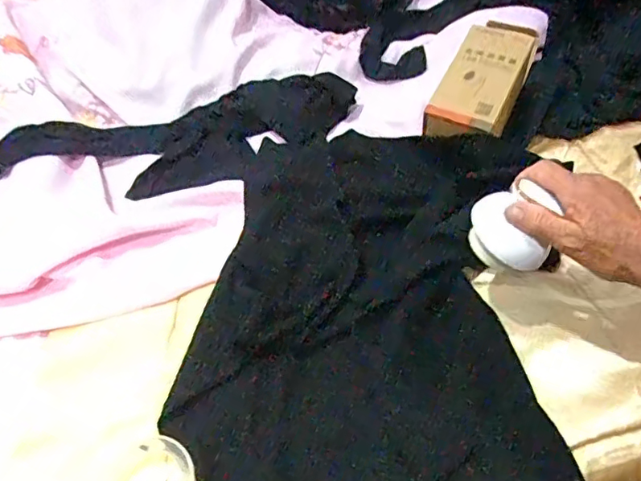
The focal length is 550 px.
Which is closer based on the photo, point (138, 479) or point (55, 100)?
point (138, 479)

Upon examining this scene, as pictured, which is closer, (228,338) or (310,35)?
(228,338)

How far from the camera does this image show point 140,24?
0.847m

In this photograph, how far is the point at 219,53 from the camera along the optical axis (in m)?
0.822

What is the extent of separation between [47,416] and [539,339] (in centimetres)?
46.0

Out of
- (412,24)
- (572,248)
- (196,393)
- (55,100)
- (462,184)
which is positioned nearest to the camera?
(572,248)

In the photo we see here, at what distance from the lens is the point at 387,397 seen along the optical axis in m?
0.468

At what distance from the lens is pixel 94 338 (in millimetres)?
577

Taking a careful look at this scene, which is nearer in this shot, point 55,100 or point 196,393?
point 196,393

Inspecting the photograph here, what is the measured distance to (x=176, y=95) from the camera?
81.2cm

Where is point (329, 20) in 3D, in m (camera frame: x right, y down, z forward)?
(0.022, -0.377, 0.985)

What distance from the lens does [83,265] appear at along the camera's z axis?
2.057 feet

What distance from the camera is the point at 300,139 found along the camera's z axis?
0.736m

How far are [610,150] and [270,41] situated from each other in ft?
1.682

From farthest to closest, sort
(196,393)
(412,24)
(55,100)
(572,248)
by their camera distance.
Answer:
1. (412,24)
2. (55,100)
3. (196,393)
4. (572,248)

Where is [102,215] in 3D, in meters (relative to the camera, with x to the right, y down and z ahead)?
(-0.241, -0.025, 0.662)

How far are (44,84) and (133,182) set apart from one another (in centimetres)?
24.1

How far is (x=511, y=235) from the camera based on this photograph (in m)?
0.449

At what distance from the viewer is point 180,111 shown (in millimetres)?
811

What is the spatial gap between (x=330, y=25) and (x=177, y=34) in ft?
0.938

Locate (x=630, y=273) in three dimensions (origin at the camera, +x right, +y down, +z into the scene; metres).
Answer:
(0.237, 0.025, 0.389)

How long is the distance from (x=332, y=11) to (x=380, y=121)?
0.329 meters

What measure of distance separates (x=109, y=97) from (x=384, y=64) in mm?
397
